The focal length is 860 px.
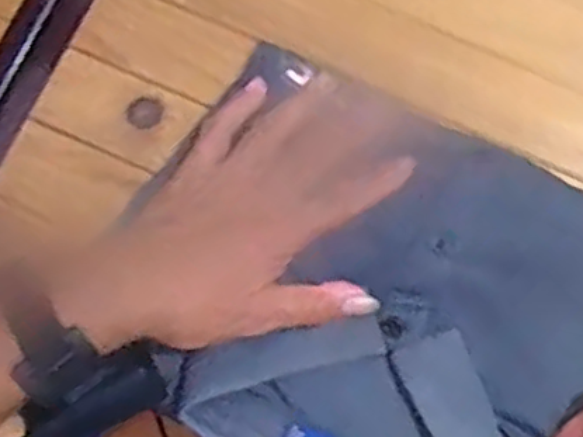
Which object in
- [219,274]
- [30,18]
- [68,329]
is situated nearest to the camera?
[68,329]

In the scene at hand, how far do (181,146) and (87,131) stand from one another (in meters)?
0.06

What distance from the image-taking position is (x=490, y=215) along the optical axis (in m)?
0.46

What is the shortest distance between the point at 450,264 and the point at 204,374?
0.14 metres

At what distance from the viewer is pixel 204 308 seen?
1.395 feet

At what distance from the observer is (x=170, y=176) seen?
0.48 metres

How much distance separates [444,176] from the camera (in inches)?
18.25

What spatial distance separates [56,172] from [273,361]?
0.17 meters

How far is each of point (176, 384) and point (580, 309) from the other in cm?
22.1

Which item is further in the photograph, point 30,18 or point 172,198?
point 30,18

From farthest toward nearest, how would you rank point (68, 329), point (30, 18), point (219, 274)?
point (30, 18) > point (219, 274) > point (68, 329)

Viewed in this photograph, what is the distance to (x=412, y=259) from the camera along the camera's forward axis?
0.46 m

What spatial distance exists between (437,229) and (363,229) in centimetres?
4.0

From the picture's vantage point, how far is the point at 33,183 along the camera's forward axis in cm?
49.8

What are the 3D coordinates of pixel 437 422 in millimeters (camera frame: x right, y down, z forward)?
(77, 107, 446)

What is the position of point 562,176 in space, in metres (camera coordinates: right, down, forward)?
(0.147, -0.023, 0.459)

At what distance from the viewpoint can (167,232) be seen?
1.475 ft

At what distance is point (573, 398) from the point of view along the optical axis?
446mm

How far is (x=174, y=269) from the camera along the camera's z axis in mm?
433

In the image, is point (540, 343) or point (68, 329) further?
point (540, 343)

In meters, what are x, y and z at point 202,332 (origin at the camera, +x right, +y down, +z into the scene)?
(-0.043, 0.057, 0.431)

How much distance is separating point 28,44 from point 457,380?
313 millimetres

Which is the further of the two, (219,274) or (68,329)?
(219,274)
